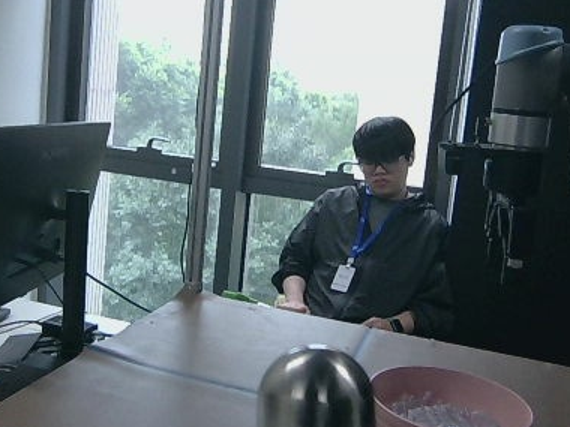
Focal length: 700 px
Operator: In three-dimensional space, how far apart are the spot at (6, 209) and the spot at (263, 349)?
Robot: Just about 49 cm.
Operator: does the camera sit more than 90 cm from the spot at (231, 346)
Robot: Yes
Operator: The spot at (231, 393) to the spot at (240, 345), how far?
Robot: I get 20 cm.
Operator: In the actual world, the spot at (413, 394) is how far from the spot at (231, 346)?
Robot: Best guess: 37 cm.
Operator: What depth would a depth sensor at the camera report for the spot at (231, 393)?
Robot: I'd say 104 cm.
